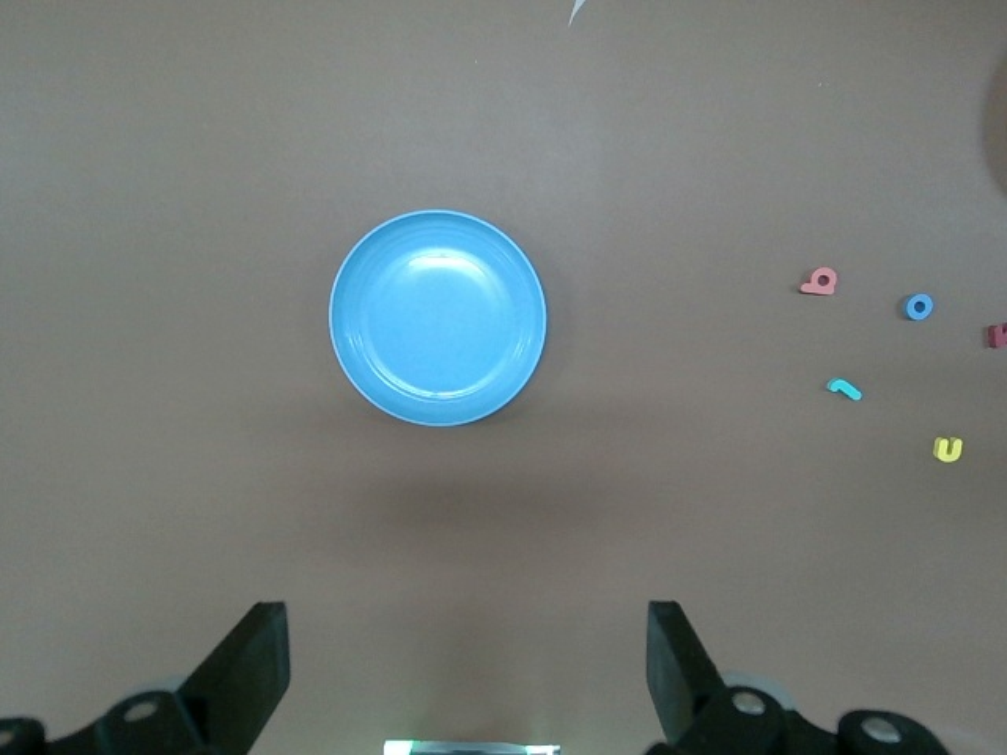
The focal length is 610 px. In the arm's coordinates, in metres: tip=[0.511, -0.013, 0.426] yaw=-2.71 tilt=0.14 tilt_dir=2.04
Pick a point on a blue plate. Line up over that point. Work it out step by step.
Blue plate: pixel (438, 302)
Spot straight below the gripper: (495, 350)
Error right in the image: about -0.052 m
Error up in the image: about 0.045 m
Image right, in the arm's axes = (cos(yaw), sin(yaw)) = (cos(-2.71), sin(-2.71)) = (-0.908, -0.418)
Image up, in the arm's axes = (-sin(yaw), cos(yaw)) = (0.418, -0.908)
Move = error right * image right + error up * image up = -0.052 * (-0.908, -0.418) + 0.045 * (0.418, -0.908) = (0.066, -0.019) m
New position = tip + move = (0.511, -0.013) + (0.066, -0.019) = (0.577, -0.032) m
Length of the move = sqrt(0.066^2 + (-0.019)^2) = 0.069 m
Lined up already (within 0.02 m)? 0.069 >= 0.02, so no
